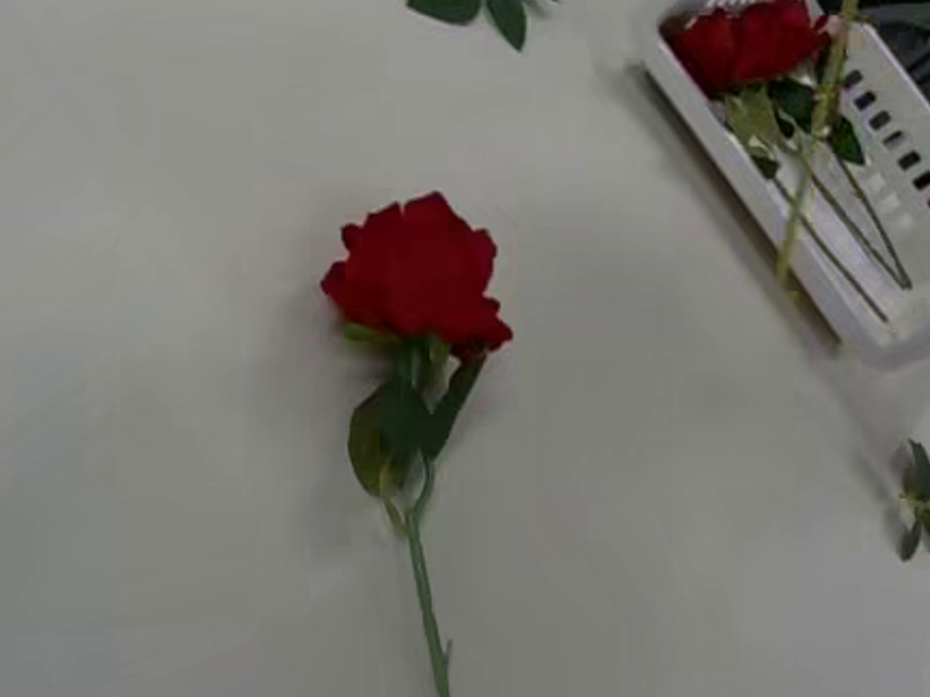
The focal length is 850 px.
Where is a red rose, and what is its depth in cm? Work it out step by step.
Location: (424, 266)
Edges: (410, 335), (442, 196)
Size in the image = √((442 - 410)² + (335 - 196)²) = 143 px
Real size ≈ 6.4 cm
Depth = focal length · real size / size in the image = 850 · 6.4 / 143 = 38.0 cm
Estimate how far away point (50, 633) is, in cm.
28.0
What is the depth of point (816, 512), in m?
0.580
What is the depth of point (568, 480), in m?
0.455
